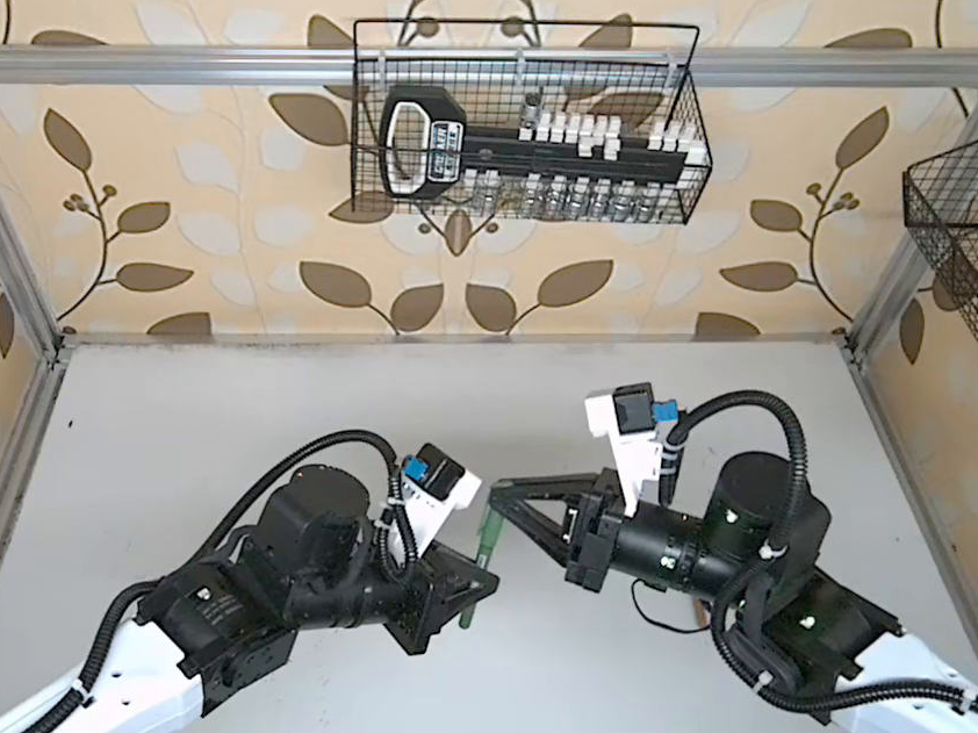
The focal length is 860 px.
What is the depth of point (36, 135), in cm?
101.7
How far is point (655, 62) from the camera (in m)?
0.909
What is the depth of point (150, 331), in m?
1.261
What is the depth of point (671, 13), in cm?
90.4
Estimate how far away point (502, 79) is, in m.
0.930
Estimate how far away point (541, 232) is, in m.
1.121
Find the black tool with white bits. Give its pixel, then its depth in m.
(429, 150), 0.852 m
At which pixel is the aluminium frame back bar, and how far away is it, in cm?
(331, 66), 91.2 cm
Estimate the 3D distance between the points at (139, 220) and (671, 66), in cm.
66.6
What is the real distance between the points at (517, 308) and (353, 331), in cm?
23.9
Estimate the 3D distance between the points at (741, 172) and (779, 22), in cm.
18.5
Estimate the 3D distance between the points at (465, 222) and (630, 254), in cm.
23.2
